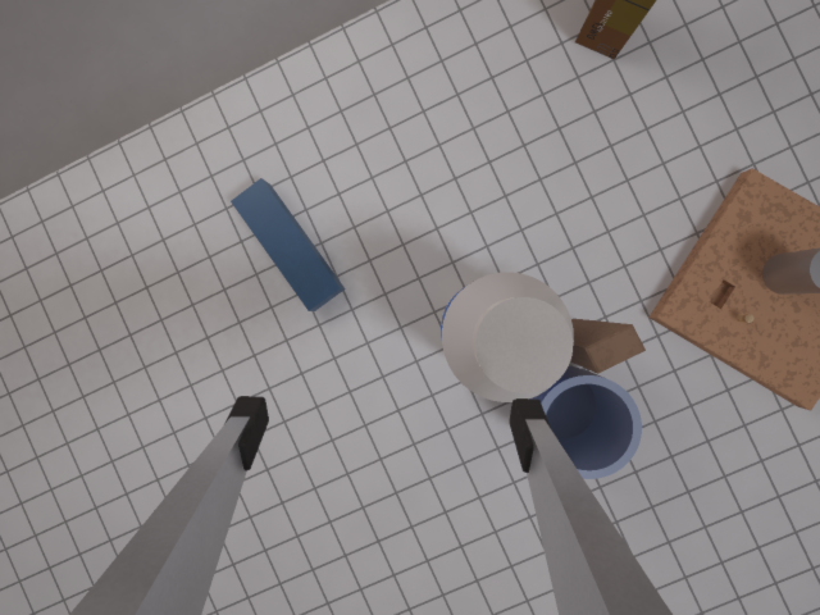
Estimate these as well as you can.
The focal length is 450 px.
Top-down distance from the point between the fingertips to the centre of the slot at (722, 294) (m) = 0.16
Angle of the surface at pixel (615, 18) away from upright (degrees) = 0
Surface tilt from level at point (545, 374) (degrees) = 0
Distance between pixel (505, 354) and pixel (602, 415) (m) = 0.13
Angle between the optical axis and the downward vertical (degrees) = 4
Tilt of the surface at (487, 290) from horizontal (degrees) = 61
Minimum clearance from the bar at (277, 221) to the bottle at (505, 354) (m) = 0.06
